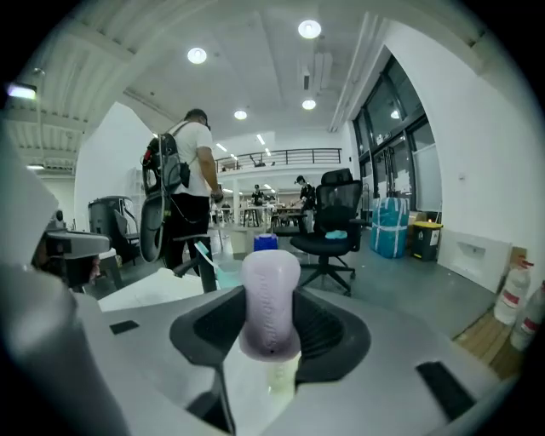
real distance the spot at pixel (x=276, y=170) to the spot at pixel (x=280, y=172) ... 0.2 m
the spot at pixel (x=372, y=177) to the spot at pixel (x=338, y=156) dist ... 2.3 m
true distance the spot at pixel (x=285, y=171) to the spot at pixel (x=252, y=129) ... 2.5 m
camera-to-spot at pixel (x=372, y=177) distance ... 3.2 m
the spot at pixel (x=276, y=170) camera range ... 5.3 m
